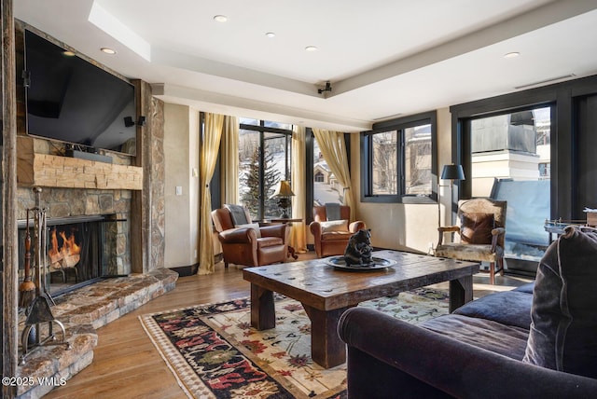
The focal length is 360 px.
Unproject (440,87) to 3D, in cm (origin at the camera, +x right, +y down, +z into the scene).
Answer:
(177, -140, 446)

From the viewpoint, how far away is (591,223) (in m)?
3.50

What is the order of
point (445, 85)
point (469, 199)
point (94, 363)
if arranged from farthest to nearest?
point (469, 199)
point (445, 85)
point (94, 363)

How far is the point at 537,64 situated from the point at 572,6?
1.03m

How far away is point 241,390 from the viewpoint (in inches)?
74.9

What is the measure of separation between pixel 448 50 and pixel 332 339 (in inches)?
119

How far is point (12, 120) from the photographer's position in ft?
5.55

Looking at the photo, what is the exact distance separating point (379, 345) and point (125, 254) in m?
3.57

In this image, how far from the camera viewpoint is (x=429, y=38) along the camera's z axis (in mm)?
3482

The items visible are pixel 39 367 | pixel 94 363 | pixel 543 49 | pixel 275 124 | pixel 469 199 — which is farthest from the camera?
pixel 275 124

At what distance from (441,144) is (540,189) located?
1.47 meters

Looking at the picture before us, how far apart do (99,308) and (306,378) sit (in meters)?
1.82

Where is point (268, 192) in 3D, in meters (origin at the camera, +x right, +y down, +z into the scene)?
(-0.55, -0.13, 6.46)

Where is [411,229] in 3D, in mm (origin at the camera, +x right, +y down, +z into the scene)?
(1871, 500, 5914)

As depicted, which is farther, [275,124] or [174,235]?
[275,124]

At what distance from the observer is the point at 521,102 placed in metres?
4.57

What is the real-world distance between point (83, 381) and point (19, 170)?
4.92 ft

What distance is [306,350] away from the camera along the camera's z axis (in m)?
2.37

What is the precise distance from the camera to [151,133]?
4246 mm

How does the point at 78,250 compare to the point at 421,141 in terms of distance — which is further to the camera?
the point at 421,141

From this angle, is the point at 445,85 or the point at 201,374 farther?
the point at 445,85

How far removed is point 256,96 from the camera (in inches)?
190

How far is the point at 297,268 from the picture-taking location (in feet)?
9.32
